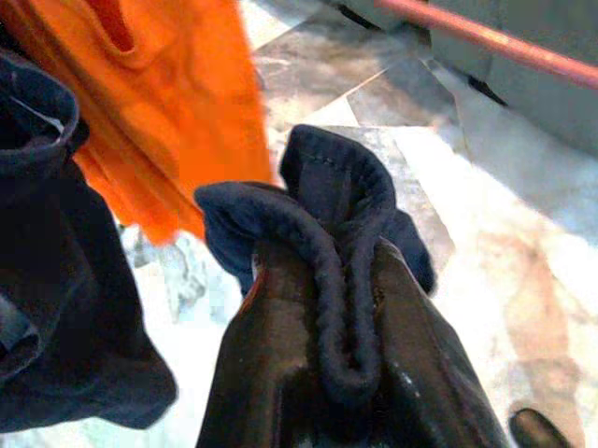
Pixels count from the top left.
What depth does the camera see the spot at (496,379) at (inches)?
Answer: 26.3 inches.
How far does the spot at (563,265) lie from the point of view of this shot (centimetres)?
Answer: 72.8 centimetres.
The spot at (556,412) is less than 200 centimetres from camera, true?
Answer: Yep.
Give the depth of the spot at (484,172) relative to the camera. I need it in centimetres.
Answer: 84.4 centimetres.
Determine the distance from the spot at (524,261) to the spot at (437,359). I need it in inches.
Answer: 31.8 inches.
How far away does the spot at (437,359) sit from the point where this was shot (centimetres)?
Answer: 5.6 centimetres.
